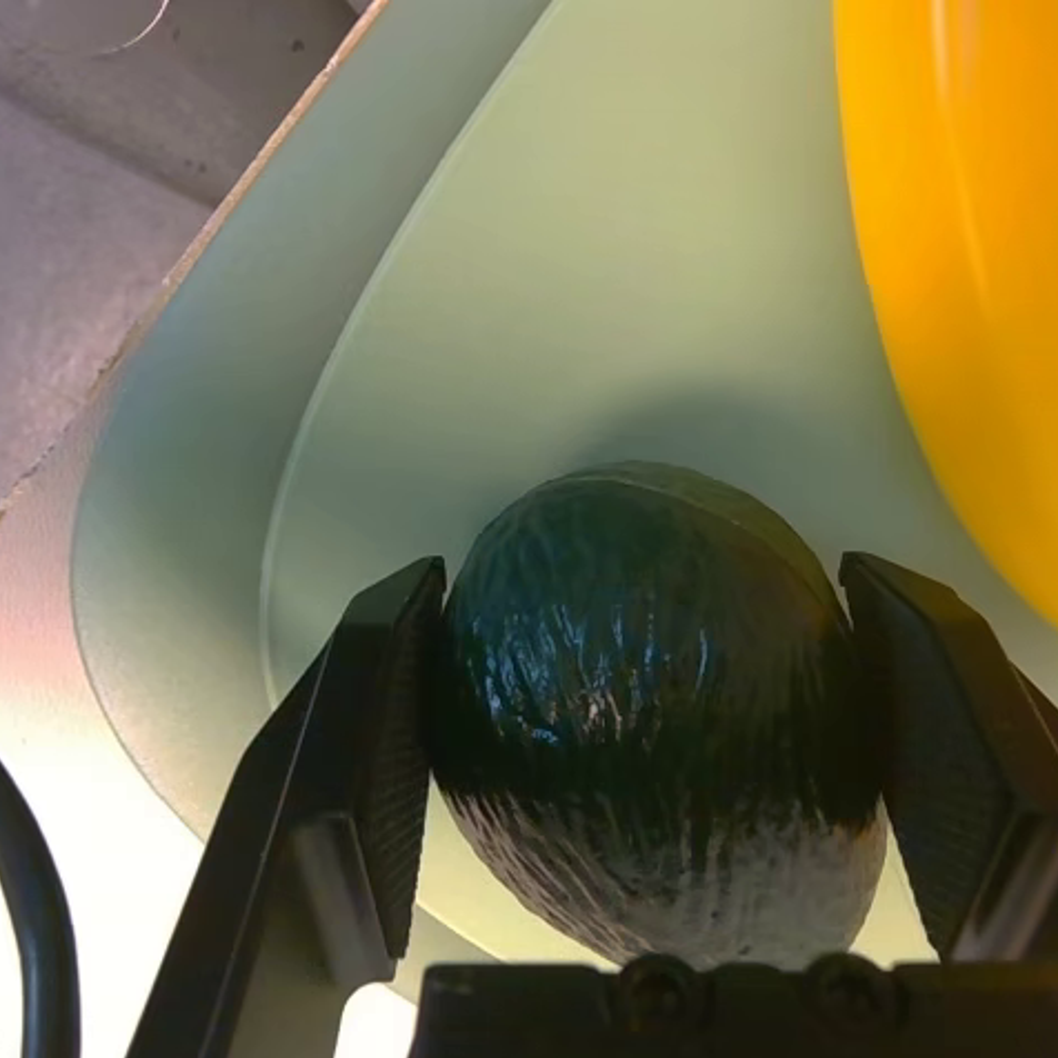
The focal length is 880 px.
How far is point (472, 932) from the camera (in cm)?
15.8
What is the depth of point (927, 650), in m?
0.099
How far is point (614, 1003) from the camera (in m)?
0.060
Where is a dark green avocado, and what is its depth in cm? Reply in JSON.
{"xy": [656, 732], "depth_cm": 9.6}
